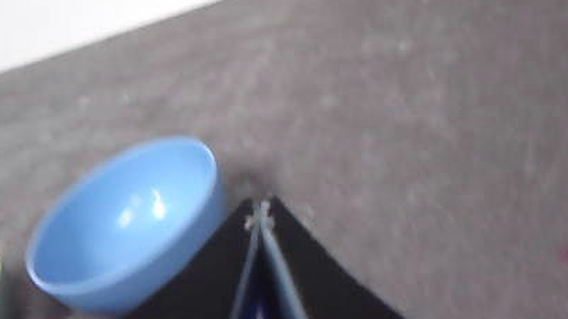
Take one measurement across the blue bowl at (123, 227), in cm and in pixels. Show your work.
Real size ≈ 12.6 cm
Opposite edges: (49, 293), (213, 154)
Size in the image = √((213 - 49)² + (293 - 154)²) = 215 px
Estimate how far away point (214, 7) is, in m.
0.838
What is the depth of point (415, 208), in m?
0.370
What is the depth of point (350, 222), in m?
0.384
